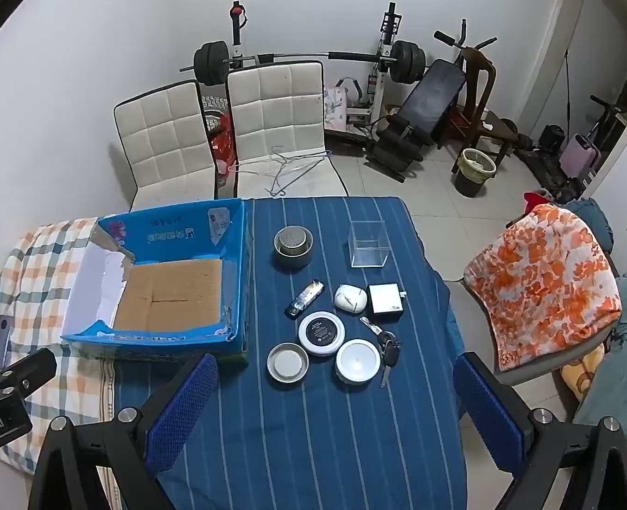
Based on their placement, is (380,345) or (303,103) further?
(303,103)

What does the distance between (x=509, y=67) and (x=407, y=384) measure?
2691mm

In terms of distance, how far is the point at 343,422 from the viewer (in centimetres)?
36.8

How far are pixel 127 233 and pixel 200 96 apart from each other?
0.763 metres

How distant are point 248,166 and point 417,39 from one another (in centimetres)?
168.3

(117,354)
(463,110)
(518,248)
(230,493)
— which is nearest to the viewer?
(230,493)

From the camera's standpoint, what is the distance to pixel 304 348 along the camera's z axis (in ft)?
1.392

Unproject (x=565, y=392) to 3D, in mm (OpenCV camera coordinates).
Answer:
(1320, 705, 922)

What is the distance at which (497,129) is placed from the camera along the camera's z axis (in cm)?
152.7

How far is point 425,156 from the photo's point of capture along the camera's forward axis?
1.952 metres

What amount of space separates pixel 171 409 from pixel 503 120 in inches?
115.61

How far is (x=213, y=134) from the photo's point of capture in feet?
5.303

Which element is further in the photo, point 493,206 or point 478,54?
point 493,206

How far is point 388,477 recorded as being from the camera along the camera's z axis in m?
0.313

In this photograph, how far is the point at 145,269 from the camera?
1.684 feet

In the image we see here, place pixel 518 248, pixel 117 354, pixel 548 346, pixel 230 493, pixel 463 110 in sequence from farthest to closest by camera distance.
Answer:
1. pixel 463 110
2. pixel 518 248
3. pixel 548 346
4. pixel 117 354
5. pixel 230 493

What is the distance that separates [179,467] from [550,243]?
91.0cm

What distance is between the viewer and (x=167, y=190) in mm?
1113

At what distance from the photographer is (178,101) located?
932mm

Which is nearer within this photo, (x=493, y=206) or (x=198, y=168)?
(x=198, y=168)

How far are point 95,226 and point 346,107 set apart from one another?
1.877 m

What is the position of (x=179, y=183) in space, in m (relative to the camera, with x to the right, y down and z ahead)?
(-0.594, -0.321, 1.133)

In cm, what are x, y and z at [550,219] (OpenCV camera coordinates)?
(59.4, -10.2, 53.4)
